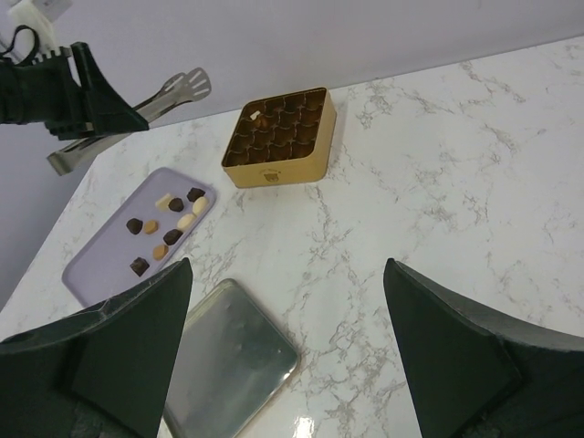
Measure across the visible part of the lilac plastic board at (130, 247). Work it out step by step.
Physical size ≈ 30.7 cm
Edge pixels: (81, 302), (193, 180)
Size in the image = √((193 − 81)² + (302 − 180)²) = 166 px
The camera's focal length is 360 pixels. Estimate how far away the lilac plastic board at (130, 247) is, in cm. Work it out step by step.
Depth = focal length × physical size / size in the image = 360 × 30.7 / 166 = 66.6 cm
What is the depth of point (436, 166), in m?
0.533
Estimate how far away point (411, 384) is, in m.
0.118
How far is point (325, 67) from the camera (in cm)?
71.9
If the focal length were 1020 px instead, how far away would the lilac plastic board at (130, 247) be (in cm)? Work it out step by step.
Depth = focal length × physical size / size in the image = 1020 × 30.7 / 166 = 188.6 cm
